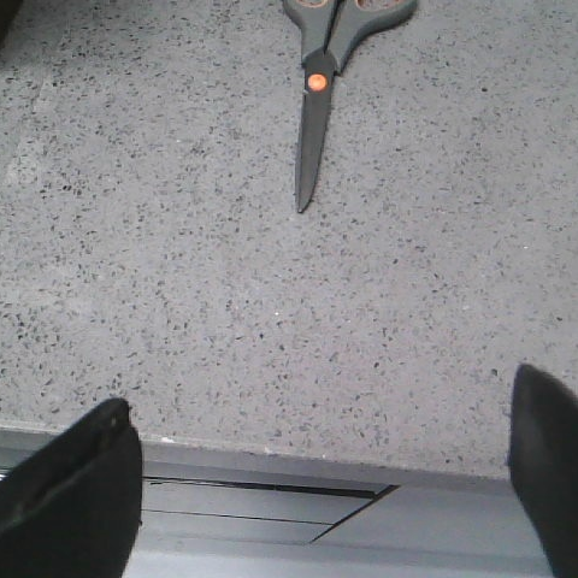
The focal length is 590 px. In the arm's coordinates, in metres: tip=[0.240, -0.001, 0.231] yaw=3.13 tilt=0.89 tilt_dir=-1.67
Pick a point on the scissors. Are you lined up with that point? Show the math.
Scissors: pixel (334, 24)
Spot straight below the gripper: (298, 525)
Error right in the image ≈ 0.018 m
Error up in the image ≈ 0.270 m
Image right, in the arm's axes = (cos(yaw), sin(yaw)) = (cos(3.13), sin(3.13)) = (-1.000, 0.012)
Image up, in the arm's axes = (-sin(yaw), cos(yaw)) = (-0.012, -1.000)
Move = error right × image right + error up × image up = 0.018 × (-1.000, 0.012) + 0.270 × (-0.012, -1.000) = (-0.021, -0.270) m
Target = tip + move = (0.240, -0.001) + (-0.021, -0.270) = (0.219, -0.271) m
Length of the move = √((-0.021)² + (-0.270)²) = 0.271 m
Lined up (within 0.02 m)? 0.271 ≥ 0.02, so no
